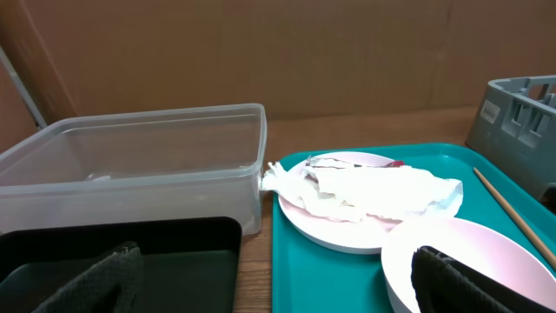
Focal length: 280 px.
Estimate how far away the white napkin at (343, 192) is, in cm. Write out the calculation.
Real size ≈ 20.8 cm
Edges: (275, 191), (462, 196)
Size in the image = √((462 − 275)² + (196 − 191)²) = 187 px
Distance from the camera = focal length × real size ÷ size in the image = 280 × 20.8 ÷ 187 = 31.1 cm
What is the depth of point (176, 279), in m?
0.28
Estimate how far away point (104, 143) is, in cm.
44.0
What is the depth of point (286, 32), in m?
0.53
